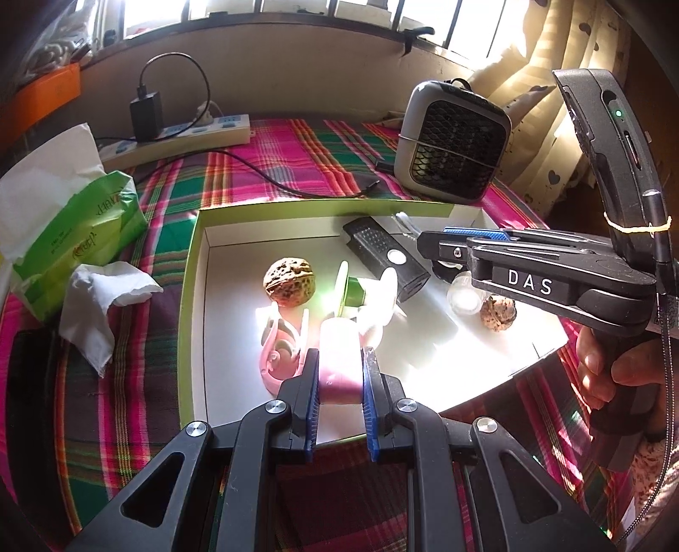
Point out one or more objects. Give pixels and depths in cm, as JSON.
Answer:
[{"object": "larger walnut", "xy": [290, 281], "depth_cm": 14.1}, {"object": "shallow white cardboard box", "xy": [193, 271], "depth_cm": 13.0}]

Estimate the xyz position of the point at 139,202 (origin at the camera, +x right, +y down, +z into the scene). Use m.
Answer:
(-0.204, -0.089, 0.200)

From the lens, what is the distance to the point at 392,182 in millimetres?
276

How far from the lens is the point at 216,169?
0.246 m

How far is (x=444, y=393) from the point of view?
138mm

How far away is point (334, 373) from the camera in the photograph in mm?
103

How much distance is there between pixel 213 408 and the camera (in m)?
0.112

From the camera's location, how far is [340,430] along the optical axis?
0.118m

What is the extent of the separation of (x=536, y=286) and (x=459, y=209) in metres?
0.158

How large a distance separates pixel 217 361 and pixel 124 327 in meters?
0.075

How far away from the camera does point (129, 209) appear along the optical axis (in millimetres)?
146

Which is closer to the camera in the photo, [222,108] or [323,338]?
[323,338]

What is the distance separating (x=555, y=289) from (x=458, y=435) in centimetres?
5.8

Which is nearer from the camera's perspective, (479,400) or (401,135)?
(479,400)

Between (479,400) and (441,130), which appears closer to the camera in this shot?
(479,400)

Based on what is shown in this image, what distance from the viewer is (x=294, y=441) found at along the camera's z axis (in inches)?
2.67

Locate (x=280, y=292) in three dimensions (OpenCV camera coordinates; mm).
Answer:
(-32, 2, 141)

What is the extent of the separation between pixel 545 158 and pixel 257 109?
2.752 feet
